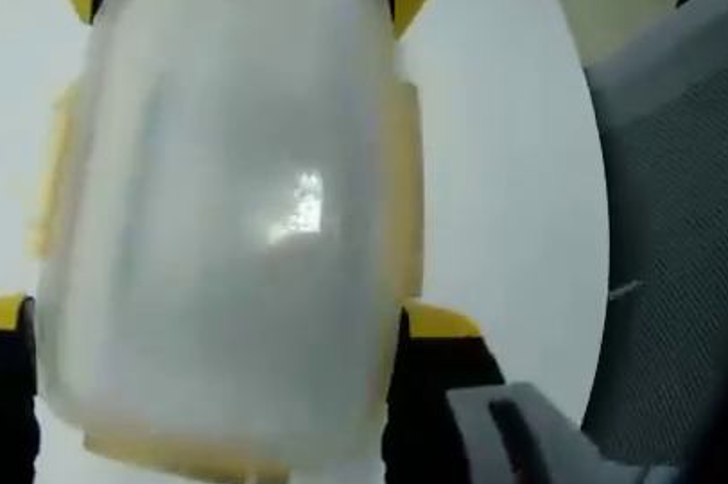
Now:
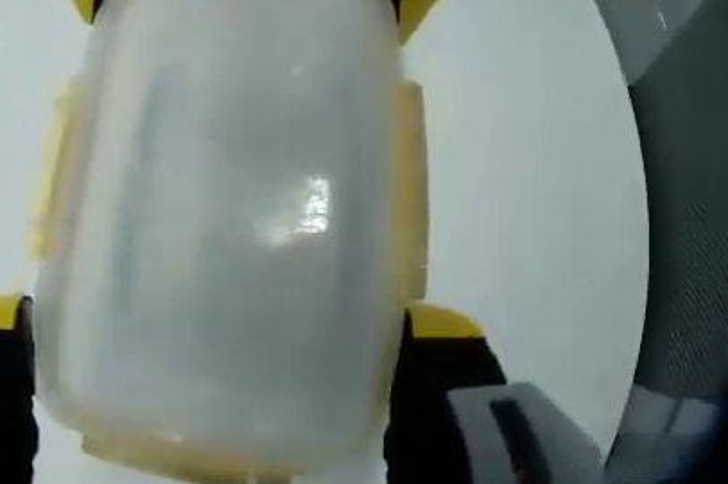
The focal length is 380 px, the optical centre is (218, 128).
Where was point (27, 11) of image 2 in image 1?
out of view
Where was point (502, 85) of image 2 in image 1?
hidden
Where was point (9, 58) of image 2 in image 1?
out of view
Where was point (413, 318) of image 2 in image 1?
on the gripper
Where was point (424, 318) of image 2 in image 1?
on the gripper
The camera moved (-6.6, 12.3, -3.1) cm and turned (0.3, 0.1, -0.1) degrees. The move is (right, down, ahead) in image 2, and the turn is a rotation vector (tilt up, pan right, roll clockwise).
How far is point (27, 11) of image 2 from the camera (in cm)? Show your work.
In image 1: out of view, so can't triangulate
Depth by eye ≈ 24.7 cm
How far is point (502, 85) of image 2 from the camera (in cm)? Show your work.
In image 1: hidden, so can't triangulate
Depth by eye ≈ 16.7 cm
